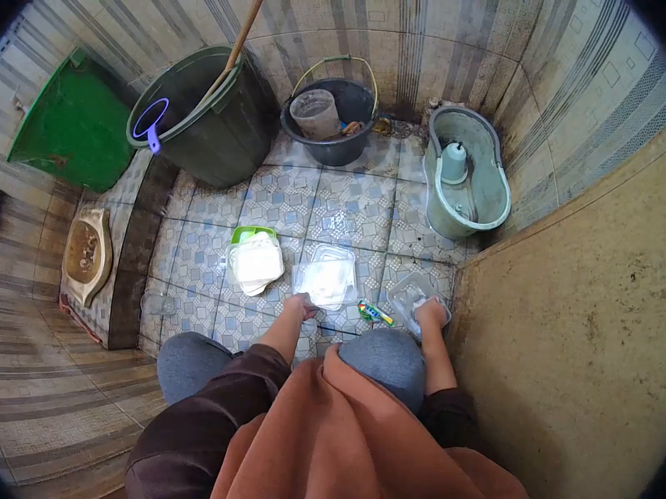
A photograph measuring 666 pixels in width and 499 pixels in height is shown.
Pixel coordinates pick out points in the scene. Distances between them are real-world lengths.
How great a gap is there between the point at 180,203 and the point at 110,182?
38.6 cm

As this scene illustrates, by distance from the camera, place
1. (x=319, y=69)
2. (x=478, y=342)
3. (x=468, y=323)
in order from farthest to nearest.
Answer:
(x=319, y=69)
(x=468, y=323)
(x=478, y=342)

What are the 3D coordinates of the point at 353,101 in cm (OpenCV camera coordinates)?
(7.0, -48.9, 74.5)

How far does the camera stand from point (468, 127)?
664 mm

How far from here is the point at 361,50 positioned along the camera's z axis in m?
0.565

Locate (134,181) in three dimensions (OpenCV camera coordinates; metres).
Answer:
(-0.771, -0.275, 0.751)

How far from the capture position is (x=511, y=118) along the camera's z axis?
20.59 inches

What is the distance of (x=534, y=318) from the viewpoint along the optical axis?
0.833ft

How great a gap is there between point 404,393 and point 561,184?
45.6cm

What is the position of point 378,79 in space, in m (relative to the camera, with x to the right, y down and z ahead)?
(0.147, -0.538, 0.669)

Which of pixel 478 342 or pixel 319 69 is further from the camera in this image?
pixel 319 69

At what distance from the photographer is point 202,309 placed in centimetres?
79.1

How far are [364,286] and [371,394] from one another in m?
0.455

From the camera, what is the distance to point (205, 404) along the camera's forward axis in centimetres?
19.8

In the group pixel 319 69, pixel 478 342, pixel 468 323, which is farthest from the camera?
pixel 319 69

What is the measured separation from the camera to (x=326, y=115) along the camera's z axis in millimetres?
664

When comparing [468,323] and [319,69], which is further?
[319,69]

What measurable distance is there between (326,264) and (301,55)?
25.50 inches

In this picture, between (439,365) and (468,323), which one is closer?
(439,365)

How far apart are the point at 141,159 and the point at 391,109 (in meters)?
0.982

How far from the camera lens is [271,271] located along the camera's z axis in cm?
68.5

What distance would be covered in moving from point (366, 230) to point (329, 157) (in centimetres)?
27.7

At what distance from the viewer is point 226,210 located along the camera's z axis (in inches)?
33.81
